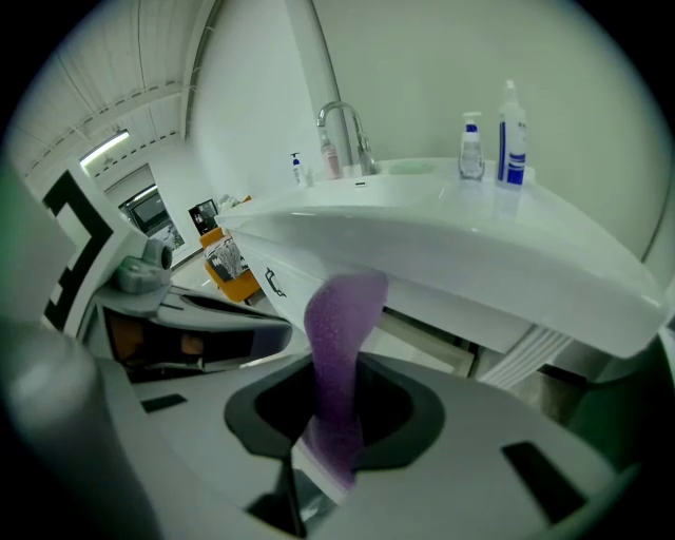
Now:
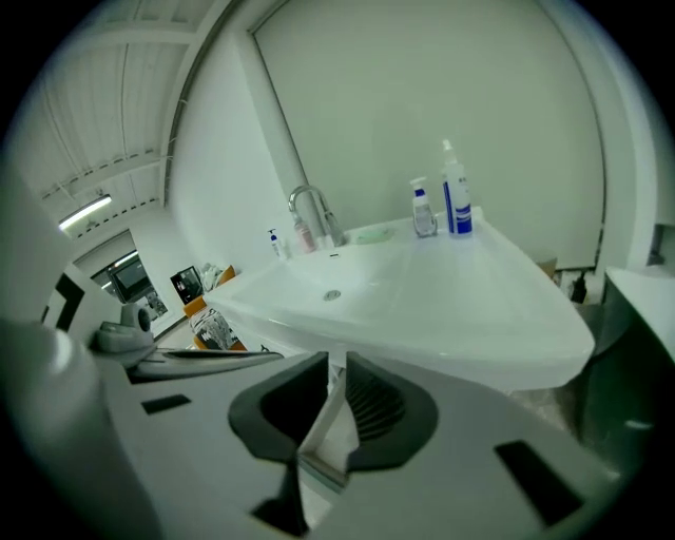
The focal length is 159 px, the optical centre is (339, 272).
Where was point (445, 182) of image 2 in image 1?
[502, 123]
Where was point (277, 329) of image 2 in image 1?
[281, 225]
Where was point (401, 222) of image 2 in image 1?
[443, 160]
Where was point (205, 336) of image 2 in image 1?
[215, 262]
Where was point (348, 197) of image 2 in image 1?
[386, 130]
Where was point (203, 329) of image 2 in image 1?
[214, 255]
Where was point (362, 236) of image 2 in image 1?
[397, 166]
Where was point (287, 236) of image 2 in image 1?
[311, 165]
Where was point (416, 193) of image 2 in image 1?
[467, 128]
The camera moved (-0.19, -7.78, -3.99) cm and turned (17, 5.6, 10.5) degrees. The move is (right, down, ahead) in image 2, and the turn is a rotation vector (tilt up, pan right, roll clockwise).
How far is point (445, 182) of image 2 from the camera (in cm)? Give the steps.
In image 1: (502, 123)
Lens distortion: too large to triangulate
Estimated depth: about 31.9 cm
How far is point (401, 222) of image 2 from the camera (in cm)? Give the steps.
In image 1: (443, 160)
Lens distortion: too large to triangulate
Estimated depth: about 52.7 cm
